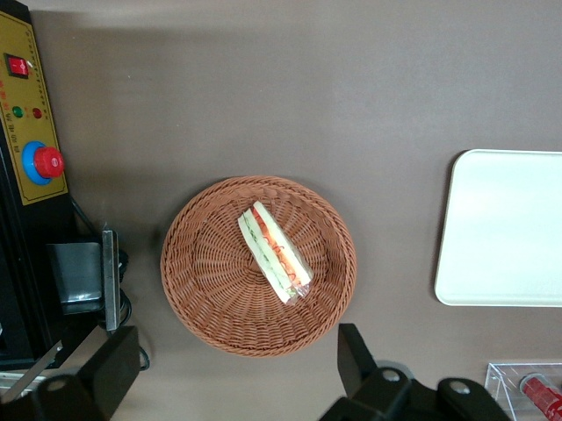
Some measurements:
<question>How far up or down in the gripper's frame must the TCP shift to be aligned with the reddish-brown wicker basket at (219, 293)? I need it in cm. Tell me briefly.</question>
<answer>It's 14.3cm down in the gripper's frame.</answer>
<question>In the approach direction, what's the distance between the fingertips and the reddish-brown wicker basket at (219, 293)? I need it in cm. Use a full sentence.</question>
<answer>Measured along the approach axis, the fingertips are short of the reddish-brown wicker basket at (219, 293) by 38.4cm.</answer>
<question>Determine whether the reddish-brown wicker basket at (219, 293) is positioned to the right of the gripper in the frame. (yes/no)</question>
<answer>No</answer>
